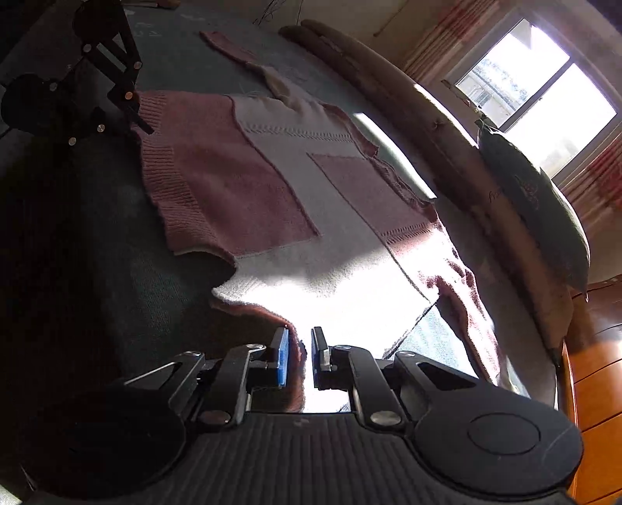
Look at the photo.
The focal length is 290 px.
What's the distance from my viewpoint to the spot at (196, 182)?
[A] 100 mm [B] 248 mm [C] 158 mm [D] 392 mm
B
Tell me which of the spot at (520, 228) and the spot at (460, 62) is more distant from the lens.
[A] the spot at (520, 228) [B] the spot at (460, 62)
B
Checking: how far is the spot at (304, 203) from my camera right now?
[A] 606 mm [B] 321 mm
B
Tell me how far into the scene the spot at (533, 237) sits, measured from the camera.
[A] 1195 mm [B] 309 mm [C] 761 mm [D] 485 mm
C
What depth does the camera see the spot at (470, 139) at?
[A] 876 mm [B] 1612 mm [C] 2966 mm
A
